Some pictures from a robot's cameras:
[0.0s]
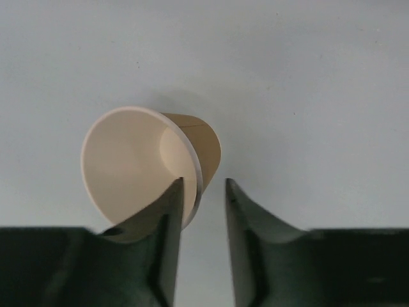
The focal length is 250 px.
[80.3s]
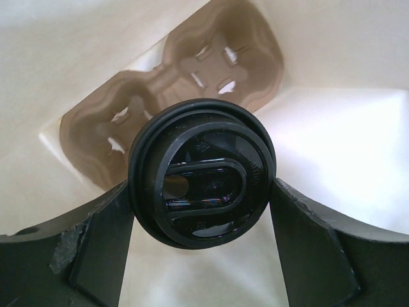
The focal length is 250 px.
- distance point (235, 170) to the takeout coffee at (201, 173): 0.018 m
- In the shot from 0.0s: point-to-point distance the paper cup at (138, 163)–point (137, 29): 0.126 m
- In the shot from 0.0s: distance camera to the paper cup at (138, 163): 0.219 m
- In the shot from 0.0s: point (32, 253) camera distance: 0.033 m
